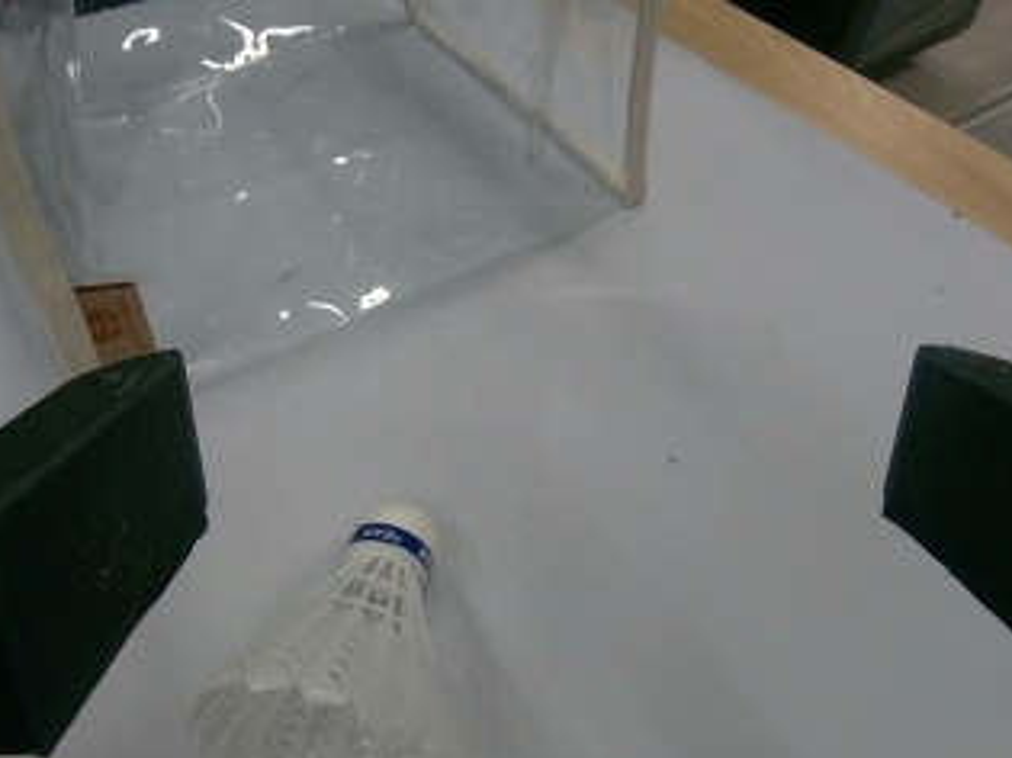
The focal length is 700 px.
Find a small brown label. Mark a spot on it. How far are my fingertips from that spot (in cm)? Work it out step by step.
Where the fingertips would meet: pixel (548, 425), depth ≈ 11.2 cm
Small brown label: pixel (114, 322), depth ≈ 22.2 cm
Ahead = object depth − fingertip depth = 22.2 − 11.2 = 11.0 cm
Right of the fingertips ≈ -13.0 cm
Down from the fingertips ≈ -2.6 cm
Distance = √(ahead² + right² + down²) = √(11.0² + (-13.0)² + (-2.6)²) = 17.2 cm
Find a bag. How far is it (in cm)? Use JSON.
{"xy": [300, 178], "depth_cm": 32.9}
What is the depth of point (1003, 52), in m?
1.709
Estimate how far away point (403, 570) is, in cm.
19.5
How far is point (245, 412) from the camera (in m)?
0.253
